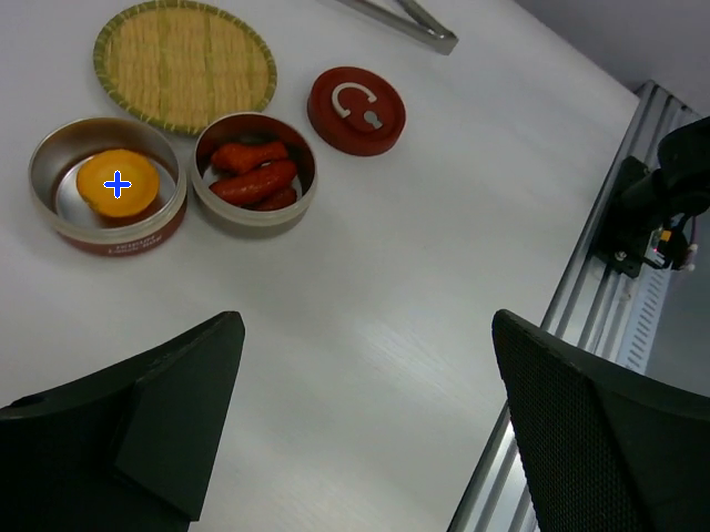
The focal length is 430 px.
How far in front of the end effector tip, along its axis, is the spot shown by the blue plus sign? 20.5 cm
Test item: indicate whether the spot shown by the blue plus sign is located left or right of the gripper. left
